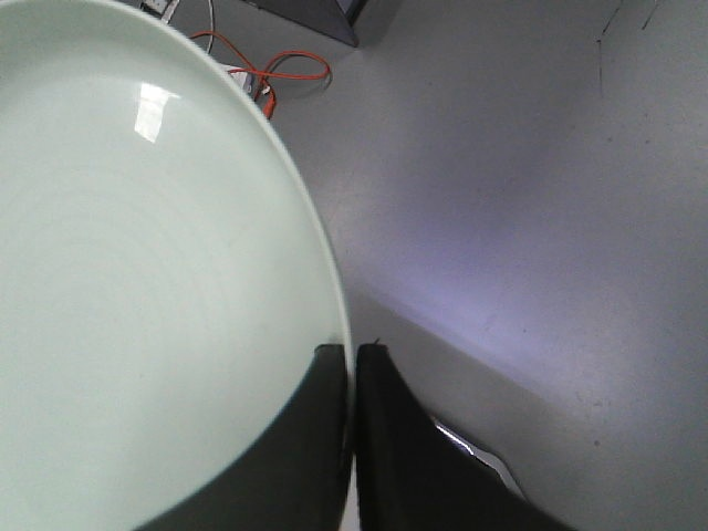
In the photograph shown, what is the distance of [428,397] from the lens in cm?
106.5

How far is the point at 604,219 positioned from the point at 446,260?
0.995ft

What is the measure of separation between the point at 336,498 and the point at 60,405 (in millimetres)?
119

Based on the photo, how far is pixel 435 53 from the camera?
122.0 cm

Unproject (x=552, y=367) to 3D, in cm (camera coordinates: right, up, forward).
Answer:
(36.1, -22.3, 100.8)

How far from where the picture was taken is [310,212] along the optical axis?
0.133 m

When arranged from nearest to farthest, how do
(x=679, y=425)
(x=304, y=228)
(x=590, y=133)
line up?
(x=304, y=228), (x=679, y=425), (x=590, y=133)

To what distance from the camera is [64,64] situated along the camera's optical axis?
0.147m

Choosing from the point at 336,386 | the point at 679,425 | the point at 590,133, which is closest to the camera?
the point at 336,386

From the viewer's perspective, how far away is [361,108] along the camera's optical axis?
4.118 ft

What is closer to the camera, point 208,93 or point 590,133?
point 208,93

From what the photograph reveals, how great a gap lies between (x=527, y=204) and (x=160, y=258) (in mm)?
1019

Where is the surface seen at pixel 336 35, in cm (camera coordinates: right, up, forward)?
(-4.2, 47.4, 123.1)

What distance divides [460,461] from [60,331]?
12.5cm

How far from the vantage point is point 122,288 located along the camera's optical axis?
0.488 ft

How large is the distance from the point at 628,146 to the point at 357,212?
21.60 inches

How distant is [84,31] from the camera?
0.453 feet

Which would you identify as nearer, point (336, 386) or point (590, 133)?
point (336, 386)

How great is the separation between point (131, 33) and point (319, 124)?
1.178 metres

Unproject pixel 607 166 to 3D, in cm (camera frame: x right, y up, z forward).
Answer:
(48.1, 15.3, 104.9)

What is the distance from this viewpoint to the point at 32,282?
0.156 meters

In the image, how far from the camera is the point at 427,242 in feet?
3.729

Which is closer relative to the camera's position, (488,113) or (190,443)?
(190,443)
